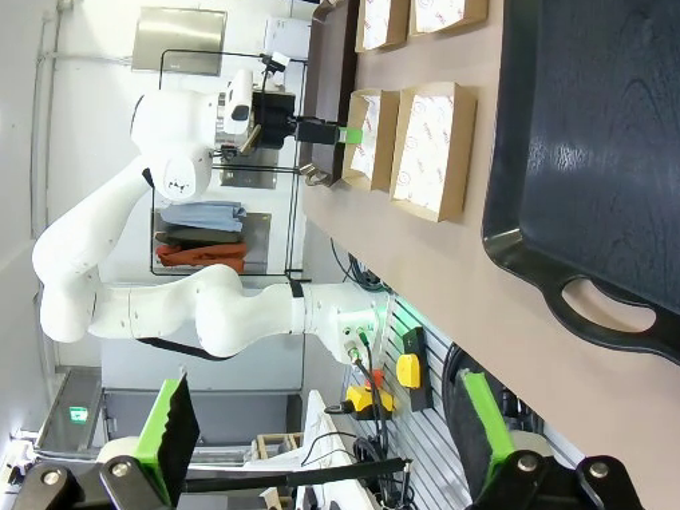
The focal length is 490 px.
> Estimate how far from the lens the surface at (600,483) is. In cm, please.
It's 8.4 cm away.
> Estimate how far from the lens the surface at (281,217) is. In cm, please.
It's 441.0 cm away.
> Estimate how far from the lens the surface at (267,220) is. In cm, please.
It's 437.8 cm away.
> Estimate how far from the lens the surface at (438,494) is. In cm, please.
It's 75.9 cm away.
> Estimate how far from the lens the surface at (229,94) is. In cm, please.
It's 65.2 cm away.
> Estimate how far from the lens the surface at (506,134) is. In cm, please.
It's 38.5 cm away.
